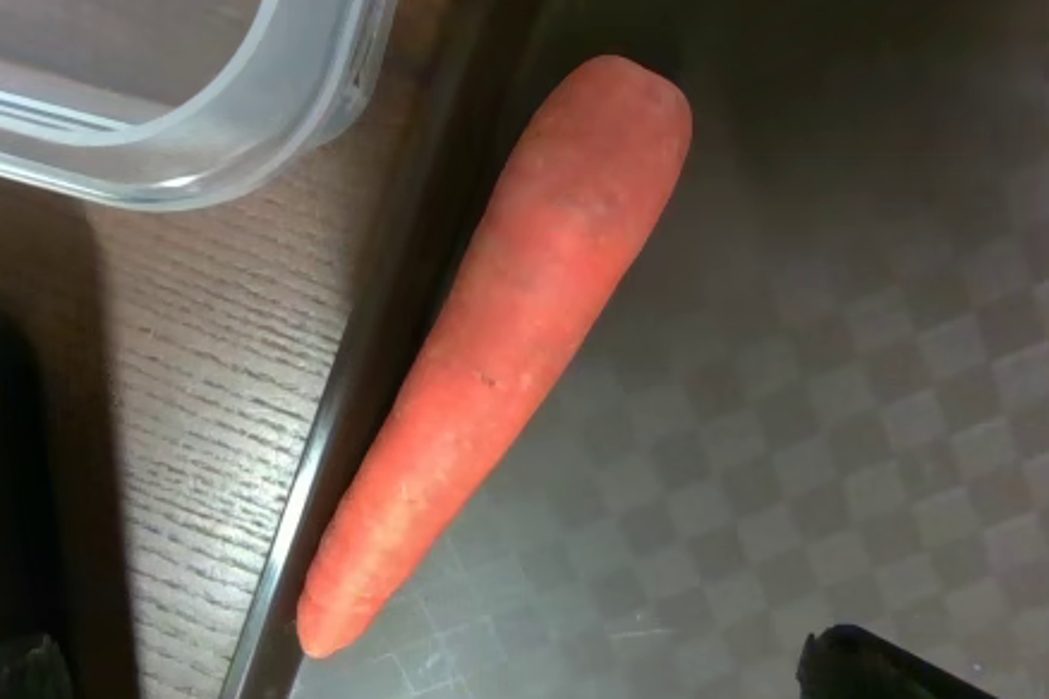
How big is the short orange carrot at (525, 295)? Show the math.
Actual span ~ 13.4 cm
Edges: (335, 649), (646, 71)
Span in the image = sqrt((646 - 335)**2 + (649 - 71)**2) = 656 px
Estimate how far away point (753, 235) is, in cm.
16.5
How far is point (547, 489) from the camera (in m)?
0.182
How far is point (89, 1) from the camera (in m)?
0.161
